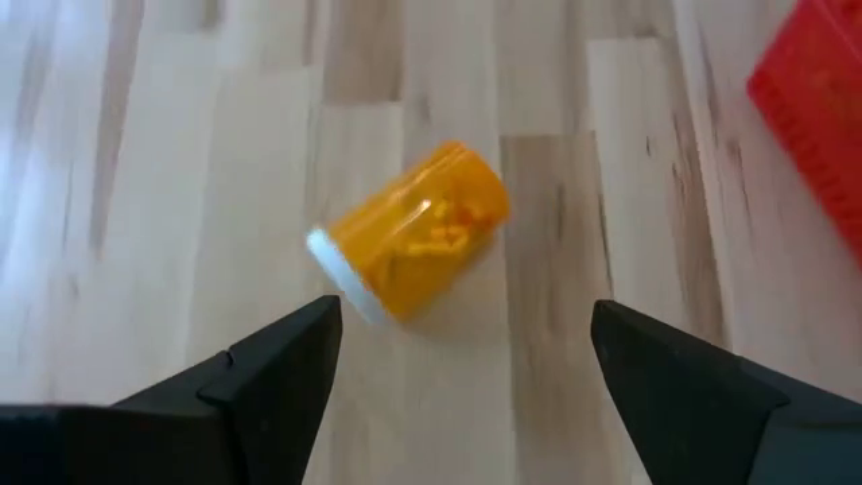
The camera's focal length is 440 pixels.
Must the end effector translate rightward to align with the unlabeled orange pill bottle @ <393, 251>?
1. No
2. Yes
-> 1
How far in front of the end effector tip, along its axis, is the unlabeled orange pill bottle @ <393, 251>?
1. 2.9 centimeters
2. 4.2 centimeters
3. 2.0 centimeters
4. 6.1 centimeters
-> 2
